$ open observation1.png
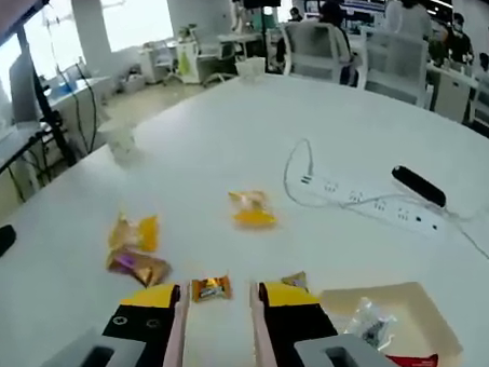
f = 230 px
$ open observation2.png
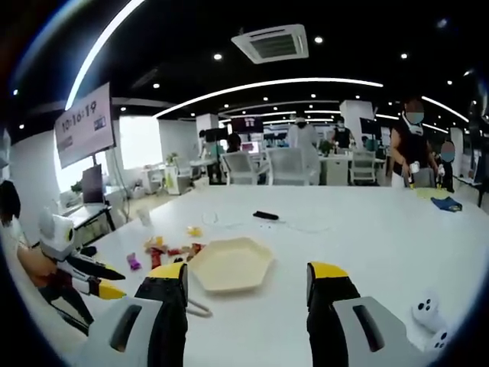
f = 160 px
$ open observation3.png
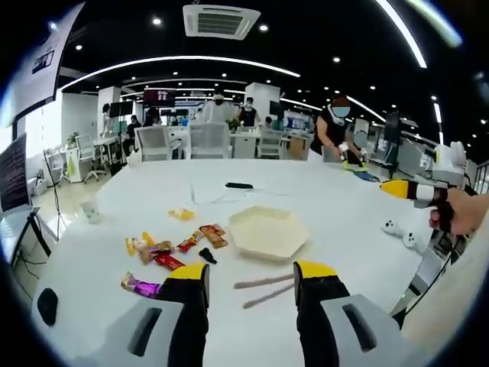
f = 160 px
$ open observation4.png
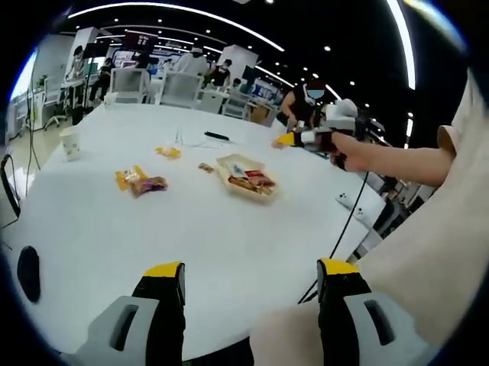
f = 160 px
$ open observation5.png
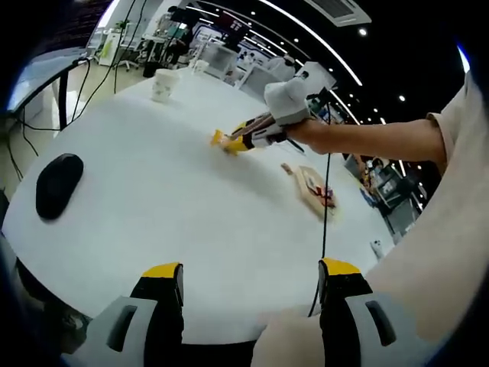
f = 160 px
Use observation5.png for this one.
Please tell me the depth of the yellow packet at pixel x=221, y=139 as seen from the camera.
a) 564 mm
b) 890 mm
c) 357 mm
c

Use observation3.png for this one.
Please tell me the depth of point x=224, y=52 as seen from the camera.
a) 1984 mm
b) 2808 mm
b

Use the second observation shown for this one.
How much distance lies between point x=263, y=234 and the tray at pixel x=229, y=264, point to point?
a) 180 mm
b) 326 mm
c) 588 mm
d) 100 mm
a

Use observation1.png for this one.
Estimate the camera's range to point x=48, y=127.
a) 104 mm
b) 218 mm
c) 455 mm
c

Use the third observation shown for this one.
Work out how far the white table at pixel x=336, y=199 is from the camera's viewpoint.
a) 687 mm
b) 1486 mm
a

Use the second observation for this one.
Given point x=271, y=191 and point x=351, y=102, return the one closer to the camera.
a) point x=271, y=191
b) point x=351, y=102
a

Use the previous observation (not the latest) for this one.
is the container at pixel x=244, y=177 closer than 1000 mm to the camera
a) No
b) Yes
b

